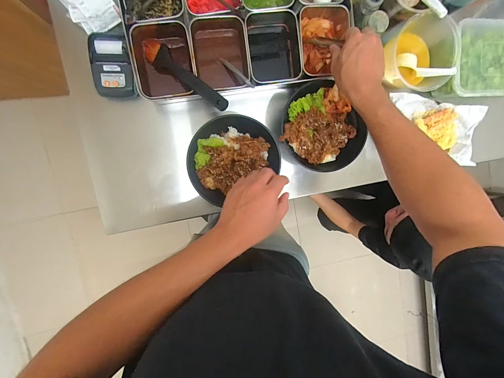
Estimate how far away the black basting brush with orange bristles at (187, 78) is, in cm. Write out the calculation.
Edge pixels: (143, 41), (221, 111)
Physical size ≈ 20.1 cm
Size in the image = √((221 − 143)² + (111 − 41)²) = 105 px
Focal length ≈ 250 px
Depth = focal length × physical size / size in the image = 250 × 20.1 / 105 = 47.9 cm
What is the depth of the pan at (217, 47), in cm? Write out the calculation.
Edge pixels: (220, 16), (220, 90)
Physical size ≈ 14.9 cm
Size in the image = 90 − 16 = 74 px
Depth = focal length × physical size / size in the image = 250 × 14.9 / 74 = 50.3 cm
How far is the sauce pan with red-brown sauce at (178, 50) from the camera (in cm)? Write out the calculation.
Edge pixels: (161, 22), (161, 98)
Physical size ≈ 14.9 cm
Size in the image = 98 − 22 = 76 px
Depth = focal length × physical size / size in the image = 250 × 14.9 / 76 = 49.0 cm
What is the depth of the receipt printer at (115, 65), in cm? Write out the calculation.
Edge pixels: (104, 32), (117, 99)
Physical size ≈ 12.9 cm
Size in the image = √((117 − 104)² + (99 − 32)²) = 68 px
Depth = focal length × physical size / size in the image = 250 × 12.9 / 68 = 47.4 cm
